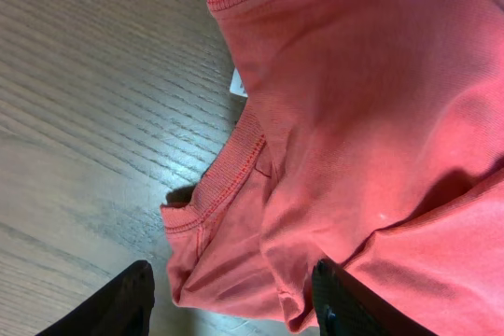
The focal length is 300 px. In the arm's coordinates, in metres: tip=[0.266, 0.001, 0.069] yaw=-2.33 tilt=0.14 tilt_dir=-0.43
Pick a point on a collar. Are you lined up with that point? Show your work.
Collar: pixel (222, 186)
Spot straight below the gripper: (238, 184)
Gap right in the image ≈ -0.009 m
Gap up in the image ≈ -0.002 m
Image right, in the arm's axes = (cos(yaw), sin(yaw)) = (cos(-2.33), sin(-2.33)) = (-0.688, -0.725)
Image up, in the arm's axes = (-sin(yaw), cos(yaw)) = (0.725, -0.688)
Move = gap right · image right + gap up · image up = -0.009 · (-0.688, -0.725) + (-0.002) · (0.725, -0.688) = (0.005, 0.008) m
Target = tip + move = (0.266, 0.001) + (0.005, 0.008) = (0.271, 0.009) m
Length of the move = √(0.005² + 0.008²) = 0.009 m
Lined up (within 0.02 m)? 0.009 < 0.02, so yes
